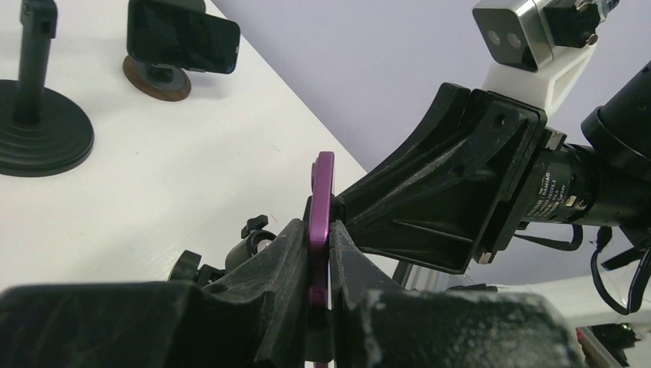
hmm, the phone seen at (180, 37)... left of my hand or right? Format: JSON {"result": "left"}
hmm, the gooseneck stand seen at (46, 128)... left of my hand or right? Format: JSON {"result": "left"}
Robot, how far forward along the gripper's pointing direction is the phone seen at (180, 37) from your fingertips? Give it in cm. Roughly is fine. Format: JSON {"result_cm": 34}
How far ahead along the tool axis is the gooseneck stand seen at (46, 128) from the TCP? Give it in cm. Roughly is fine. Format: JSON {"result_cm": 17}
